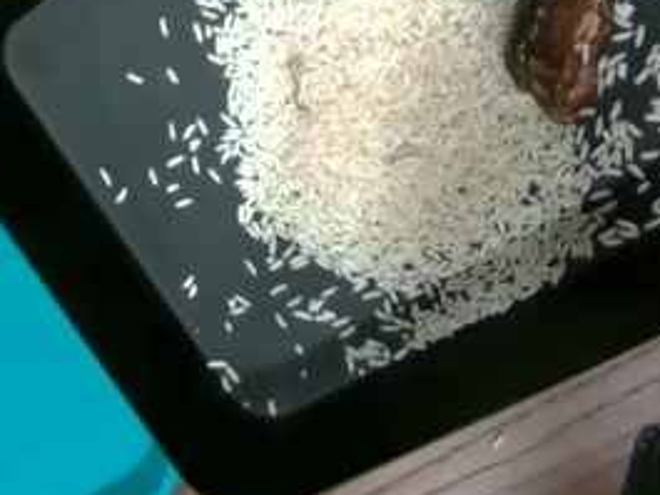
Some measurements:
how far away is the point at x=494, y=230 from the camera in this shot
(Unit: centimetres) No need to be exact. Number only.
26
How far apart are the point at x=305, y=297 and the point at x=402, y=245 in real space, point to point? (Unit: centimetres) No need to be exact. Number only.
4
How far back from the lens is the point at x=95, y=100? (Unit: centimetres) No need to be exact. Number only.
26
Is the point at x=628, y=133 or the point at x=561, y=468 the nearer one?
point at x=628, y=133
